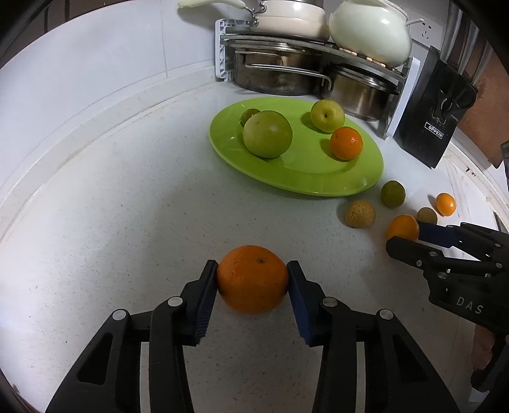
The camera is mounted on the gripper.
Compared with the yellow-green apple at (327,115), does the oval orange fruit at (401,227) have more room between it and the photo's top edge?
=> yes
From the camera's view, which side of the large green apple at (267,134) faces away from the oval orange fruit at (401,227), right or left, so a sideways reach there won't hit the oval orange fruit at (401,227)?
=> left
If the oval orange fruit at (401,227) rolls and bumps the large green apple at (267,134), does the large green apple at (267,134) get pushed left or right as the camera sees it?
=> left
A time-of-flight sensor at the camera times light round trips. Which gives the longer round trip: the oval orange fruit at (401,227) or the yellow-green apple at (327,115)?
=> the yellow-green apple
